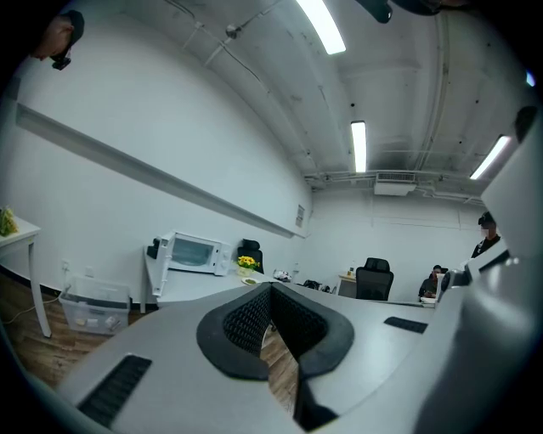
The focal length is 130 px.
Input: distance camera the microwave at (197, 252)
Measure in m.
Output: 0.86 meters.
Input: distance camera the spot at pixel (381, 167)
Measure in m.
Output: 2.49 meters.
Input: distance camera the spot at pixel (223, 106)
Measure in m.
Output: 1.39 meters.
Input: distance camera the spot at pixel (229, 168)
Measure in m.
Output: 1.59 meters.
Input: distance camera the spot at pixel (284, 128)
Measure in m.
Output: 2.13 meters.
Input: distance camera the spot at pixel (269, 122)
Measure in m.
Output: 2.06 meters.
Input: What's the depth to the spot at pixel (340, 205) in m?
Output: 3.55 meters.
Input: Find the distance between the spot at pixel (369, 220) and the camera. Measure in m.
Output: 2.99 meters.
